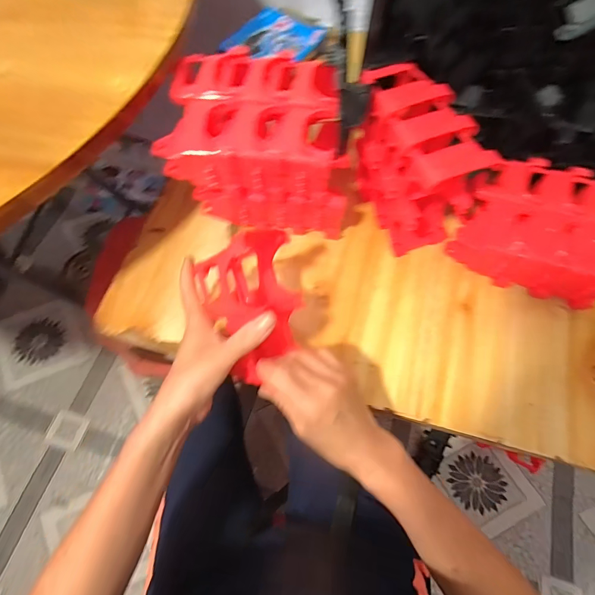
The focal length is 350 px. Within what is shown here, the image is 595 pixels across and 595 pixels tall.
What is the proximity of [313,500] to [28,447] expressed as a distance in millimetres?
809

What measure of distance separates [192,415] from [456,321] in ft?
1.08

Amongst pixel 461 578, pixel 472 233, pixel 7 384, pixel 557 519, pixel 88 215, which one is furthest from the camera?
pixel 88 215

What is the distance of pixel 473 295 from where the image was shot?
1.481 feet

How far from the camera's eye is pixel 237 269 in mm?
401

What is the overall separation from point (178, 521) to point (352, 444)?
1.002 feet

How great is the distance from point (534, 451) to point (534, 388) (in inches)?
2.81

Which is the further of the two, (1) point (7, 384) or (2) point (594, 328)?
(1) point (7, 384)

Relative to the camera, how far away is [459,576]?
0.29 metres

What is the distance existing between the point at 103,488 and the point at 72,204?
3.781ft

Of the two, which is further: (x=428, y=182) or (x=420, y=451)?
(x=420, y=451)

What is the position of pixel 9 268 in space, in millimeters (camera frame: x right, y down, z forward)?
(-793, -80, 965)

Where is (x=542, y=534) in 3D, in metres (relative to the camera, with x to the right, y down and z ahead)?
(0.566, 0.546, 0.808)

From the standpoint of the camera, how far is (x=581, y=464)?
375 millimetres

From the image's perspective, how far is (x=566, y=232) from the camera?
0.40 m

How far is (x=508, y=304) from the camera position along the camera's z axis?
17.66 inches

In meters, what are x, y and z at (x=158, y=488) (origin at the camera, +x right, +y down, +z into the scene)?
(-0.122, 0.168, 0.308)

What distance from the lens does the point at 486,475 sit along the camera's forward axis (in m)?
0.85

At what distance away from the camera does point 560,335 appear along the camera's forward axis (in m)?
0.43

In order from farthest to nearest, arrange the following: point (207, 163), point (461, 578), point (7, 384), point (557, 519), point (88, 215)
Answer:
point (88, 215), point (7, 384), point (557, 519), point (207, 163), point (461, 578)

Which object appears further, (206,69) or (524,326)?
(524,326)

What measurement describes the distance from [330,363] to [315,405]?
2.08 inches

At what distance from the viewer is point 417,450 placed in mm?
875
